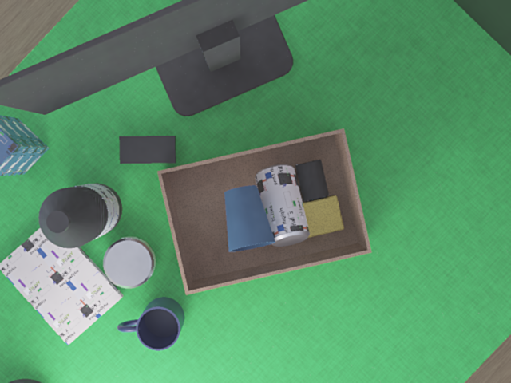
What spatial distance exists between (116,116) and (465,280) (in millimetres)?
659

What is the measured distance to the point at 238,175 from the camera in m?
1.483

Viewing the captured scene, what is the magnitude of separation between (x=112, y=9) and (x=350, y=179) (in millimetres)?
496

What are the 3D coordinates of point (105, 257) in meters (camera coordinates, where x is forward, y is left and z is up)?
(1.453, 0.250, -0.110)

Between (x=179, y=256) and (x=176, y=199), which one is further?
(x=176, y=199)

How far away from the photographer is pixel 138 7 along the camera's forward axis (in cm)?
147.3

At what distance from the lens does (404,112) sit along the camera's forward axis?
148.5 cm

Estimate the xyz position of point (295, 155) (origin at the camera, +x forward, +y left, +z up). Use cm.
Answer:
(148.3, -6.9, 6.2)

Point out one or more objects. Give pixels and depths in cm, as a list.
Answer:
- book [60, 285]: 146.9 cm
- cylinder [312, 180]: 144.0 cm

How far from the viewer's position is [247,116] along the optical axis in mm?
1482

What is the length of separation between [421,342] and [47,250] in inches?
25.89

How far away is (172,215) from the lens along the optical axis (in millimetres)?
1400

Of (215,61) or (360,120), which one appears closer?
(215,61)

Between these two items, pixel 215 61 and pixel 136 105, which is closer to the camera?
pixel 215 61

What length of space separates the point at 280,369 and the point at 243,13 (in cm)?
62.9

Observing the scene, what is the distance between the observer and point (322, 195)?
56.83 inches

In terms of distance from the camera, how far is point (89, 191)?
4.230 ft

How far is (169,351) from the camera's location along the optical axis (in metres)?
1.495
